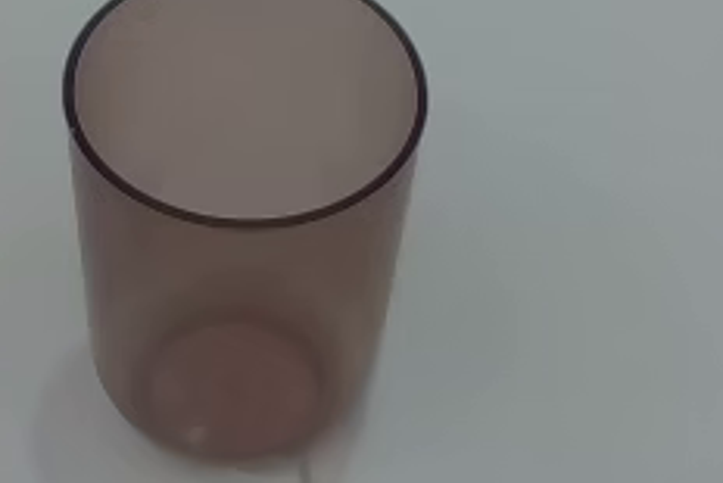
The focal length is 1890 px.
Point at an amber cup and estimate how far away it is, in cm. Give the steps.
Position in the image: (244, 91)
Opposite edges: (79, 210), (403, 210)
Size in pixels = 403 - 79 = 324 px
Actual size: about 6.0 cm
Depth = focal length * actual size / size in pixels = 1890 * 6.0 / 324 = 35.0 cm
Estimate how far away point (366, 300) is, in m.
0.36
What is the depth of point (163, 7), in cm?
35.2
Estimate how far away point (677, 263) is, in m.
0.44
